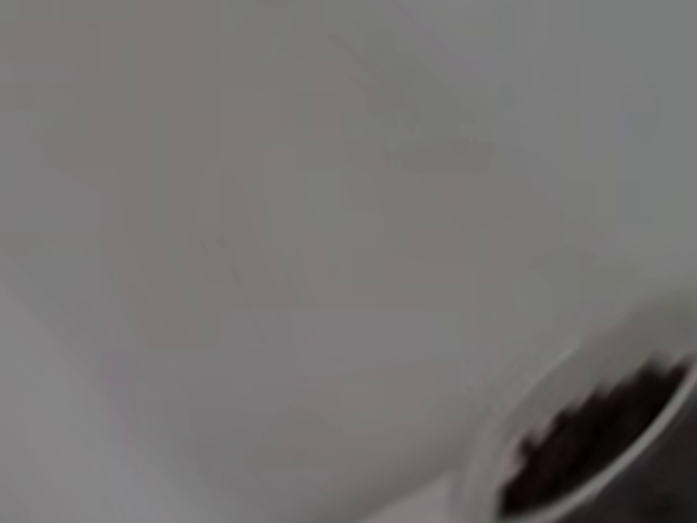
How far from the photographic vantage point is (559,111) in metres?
0.451

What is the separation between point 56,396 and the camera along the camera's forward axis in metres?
0.559

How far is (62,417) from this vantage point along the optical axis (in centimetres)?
56.5

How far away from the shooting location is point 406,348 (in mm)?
518

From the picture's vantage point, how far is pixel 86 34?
47.4 cm

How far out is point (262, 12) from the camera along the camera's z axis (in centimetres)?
45.6

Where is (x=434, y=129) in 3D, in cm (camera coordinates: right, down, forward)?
(3.6, -5.5, 46.6)

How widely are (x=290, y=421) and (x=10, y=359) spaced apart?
0.455ft

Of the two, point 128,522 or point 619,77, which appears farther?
point 128,522

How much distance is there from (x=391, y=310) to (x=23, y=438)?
0.202 meters

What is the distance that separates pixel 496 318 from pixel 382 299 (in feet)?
0.168

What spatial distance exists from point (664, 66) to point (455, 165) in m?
0.093

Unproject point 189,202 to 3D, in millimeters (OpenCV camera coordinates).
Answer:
(-71, -26, 504)

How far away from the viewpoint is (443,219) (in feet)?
1.589

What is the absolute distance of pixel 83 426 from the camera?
1.856 ft

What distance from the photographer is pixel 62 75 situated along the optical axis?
0.485 metres

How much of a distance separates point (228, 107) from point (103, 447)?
195 mm

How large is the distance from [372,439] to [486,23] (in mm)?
212

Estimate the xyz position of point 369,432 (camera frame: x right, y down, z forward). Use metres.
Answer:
(0.010, 0.081, 0.544)
